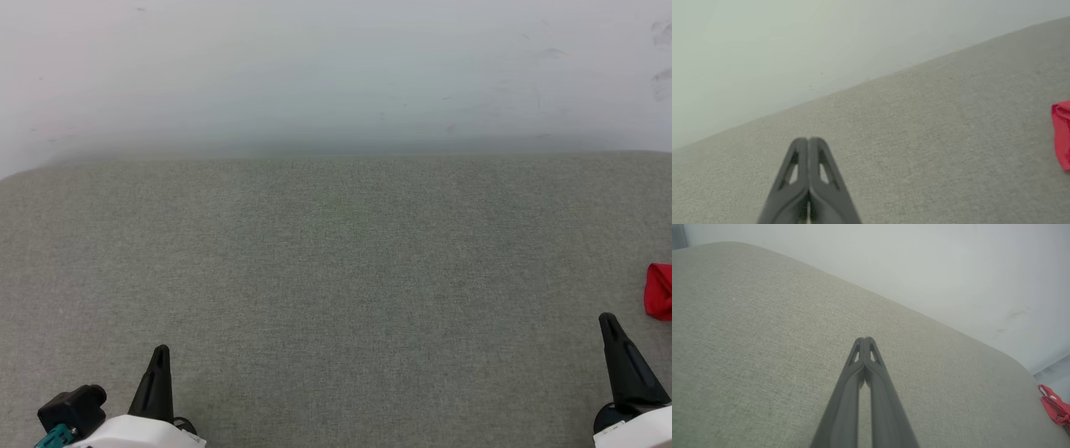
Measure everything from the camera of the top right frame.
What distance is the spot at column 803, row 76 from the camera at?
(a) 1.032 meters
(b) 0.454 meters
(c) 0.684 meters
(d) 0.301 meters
(c)
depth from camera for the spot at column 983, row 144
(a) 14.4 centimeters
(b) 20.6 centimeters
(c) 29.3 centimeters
(c)
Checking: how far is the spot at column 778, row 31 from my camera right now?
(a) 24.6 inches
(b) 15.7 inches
(a)
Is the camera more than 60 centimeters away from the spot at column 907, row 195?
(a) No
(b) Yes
(a)
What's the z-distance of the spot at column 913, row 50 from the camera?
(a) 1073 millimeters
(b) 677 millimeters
(b)
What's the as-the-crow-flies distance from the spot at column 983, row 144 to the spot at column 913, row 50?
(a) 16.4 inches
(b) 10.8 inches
(a)
